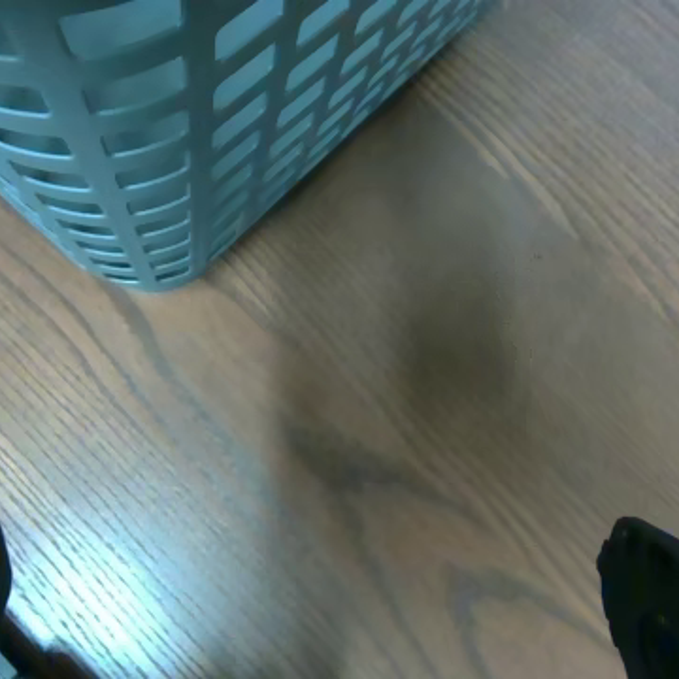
Measured left/right from the fingertips, the basket near column 138, row 114 sits four centimetres to the left.
For the fingertips to be even with the basket near column 138, row 114, the arm must advance eleven centimetres.
